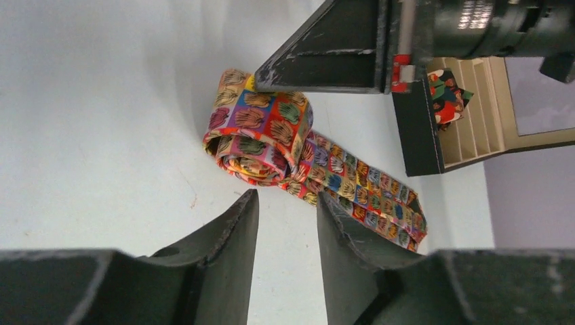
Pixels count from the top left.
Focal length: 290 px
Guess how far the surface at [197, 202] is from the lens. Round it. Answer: 21 cm
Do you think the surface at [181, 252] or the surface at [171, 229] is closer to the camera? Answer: the surface at [181, 252]
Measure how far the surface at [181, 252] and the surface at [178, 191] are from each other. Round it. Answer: 13 cm
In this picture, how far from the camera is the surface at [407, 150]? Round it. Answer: 38 cm
